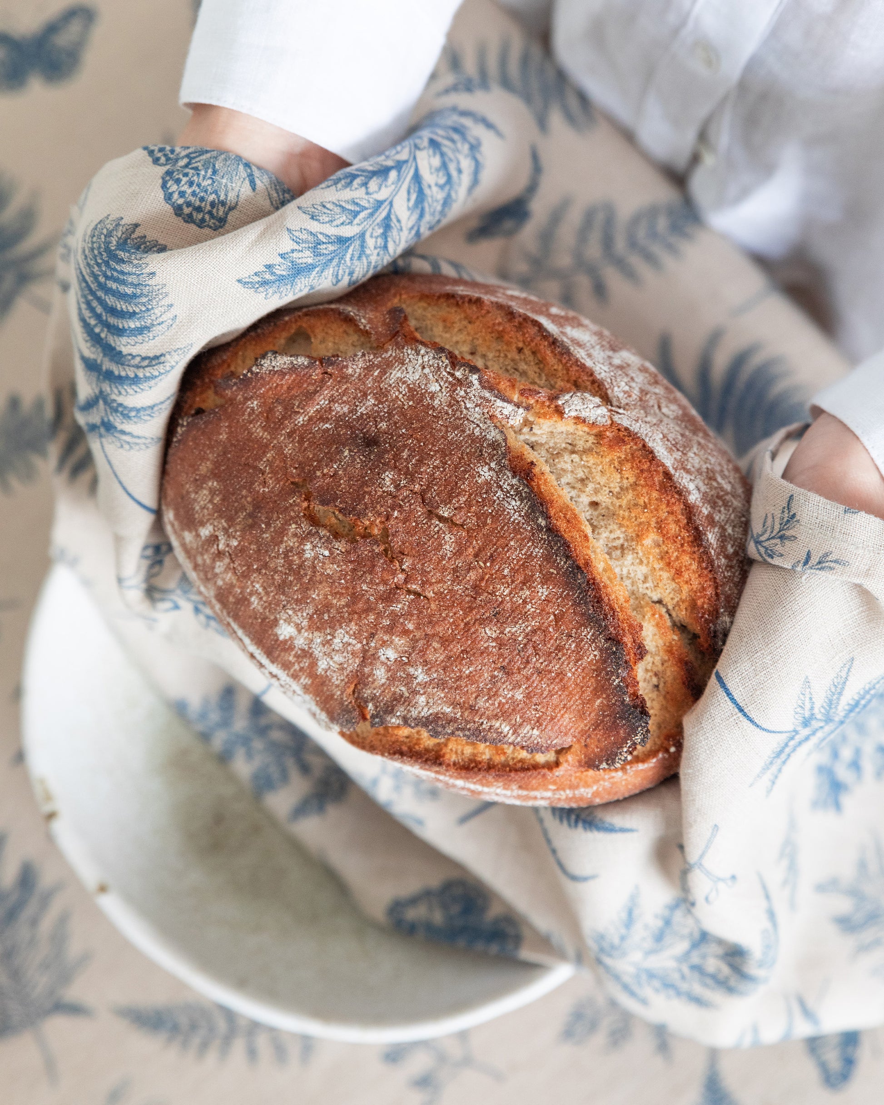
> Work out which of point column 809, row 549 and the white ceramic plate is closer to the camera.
Point column 809, row 549
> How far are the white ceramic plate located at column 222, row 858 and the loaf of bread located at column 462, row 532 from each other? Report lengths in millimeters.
Roughly 270mm
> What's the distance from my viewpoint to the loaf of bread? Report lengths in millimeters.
Roughly 343mm
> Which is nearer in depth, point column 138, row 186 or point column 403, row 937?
Point column 138, row 186
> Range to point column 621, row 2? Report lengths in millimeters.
Roughly 448mm
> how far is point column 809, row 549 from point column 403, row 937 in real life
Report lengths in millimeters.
Roughly 299mm
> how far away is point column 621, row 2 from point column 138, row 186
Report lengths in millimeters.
Roughly 236mm
